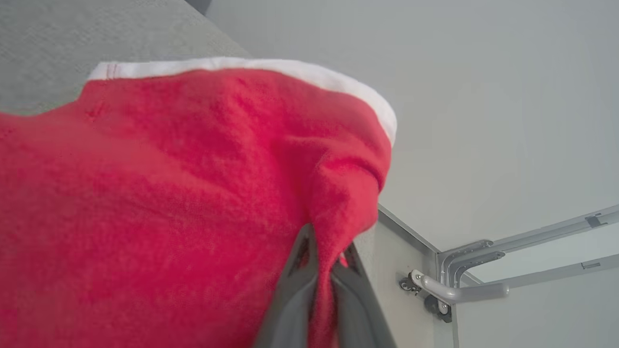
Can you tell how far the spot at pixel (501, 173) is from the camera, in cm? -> About 62.7 centimeters
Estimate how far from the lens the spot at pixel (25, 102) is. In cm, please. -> About 18.3 centimeters
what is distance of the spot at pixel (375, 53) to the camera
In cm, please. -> About 54.3 centimeters
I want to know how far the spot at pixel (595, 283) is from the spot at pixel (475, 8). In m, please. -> About 0.573 meters
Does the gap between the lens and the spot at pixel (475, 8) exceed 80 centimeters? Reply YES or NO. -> NO
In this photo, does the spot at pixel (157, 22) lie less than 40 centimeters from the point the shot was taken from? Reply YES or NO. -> YES
